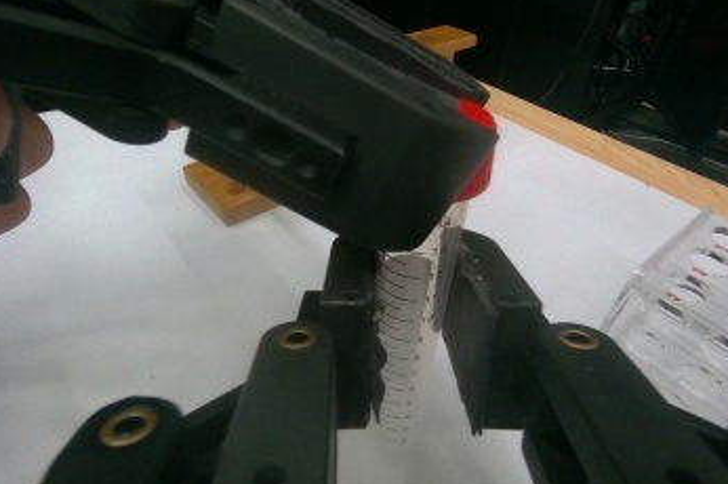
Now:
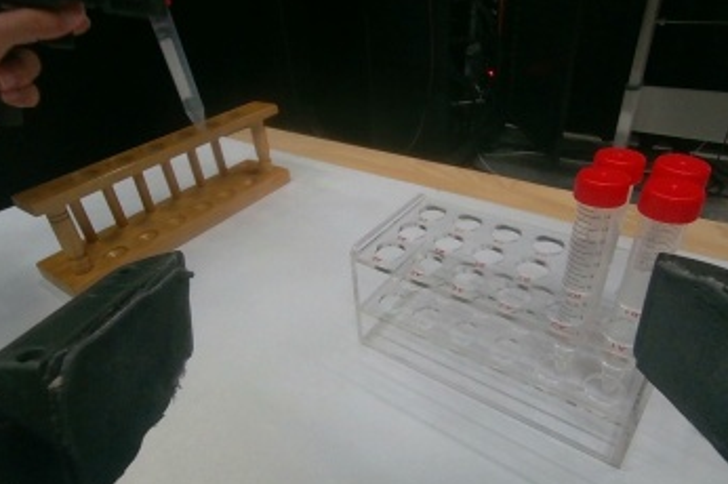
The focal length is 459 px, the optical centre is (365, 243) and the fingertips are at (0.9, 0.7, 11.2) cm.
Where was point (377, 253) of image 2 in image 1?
[672, 288]
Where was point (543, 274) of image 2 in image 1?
out of view
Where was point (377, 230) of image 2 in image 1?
[666, 251]
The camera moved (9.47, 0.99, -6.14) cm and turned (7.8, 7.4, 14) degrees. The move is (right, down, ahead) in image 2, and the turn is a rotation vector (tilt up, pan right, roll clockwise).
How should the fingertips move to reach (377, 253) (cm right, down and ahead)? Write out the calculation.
Match in image 1: (672, 288)
Lens distortion: small
Without the rotation = (672, 288) rotated by (-7.8, -7.4, -14) degrees = (605, 281)
Shift in x = 605 − 377 = 228 px
Pixels from centre = 605 − 365 = 240 px
Depth = (focal length × move right − pixels from centre × move ahead) ÷ shift = (459 × 9.47 − 240 × (-6.14)) ÷ 228 = (4346.73 − (-1473.6)) ÷ 228 = 5820.33 ÷ 228 = 25.5 cm
Right of the camera = (x − centre x) × depth ÷ focal length = (377 − 365) × 25.5 ÷ 459 = 0.7 cm
Down from the camera = (y − centre y) × depth ÷ focal length = (253 − 243) × 25.5 ÷ 459 = 0.6 cm
Offset = (right, down, depth) − fingertips = (0.7, 0.6, 25.5) − (0.9, 0.7, 11.2) = (-0.2, -0.1, 14.3) cm
Would closing now pinch that exact spot? no
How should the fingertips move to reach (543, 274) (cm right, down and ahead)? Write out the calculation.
Match in image 1: out of view, so can't triangulate
Estimated depth ≈ 23.2 cm
Right of the camera = (x − centre x) × depth ÷ focal length = (543 − 365) × 23.2 ÷ 459 = 9.0 cm
Down from the camera = (y − centre y) × depth ÷ focal length = (274 − 243) × 23.2 ÷ 459 = 1.6 cm
Offset = (right, down, depth) − fingertips = (9.0, 1.6, 23.2) − (0.9, 0.7, 11.2) = (8.1, 0.9, 12.0) cm
Would closing now pinch that exact spot? no
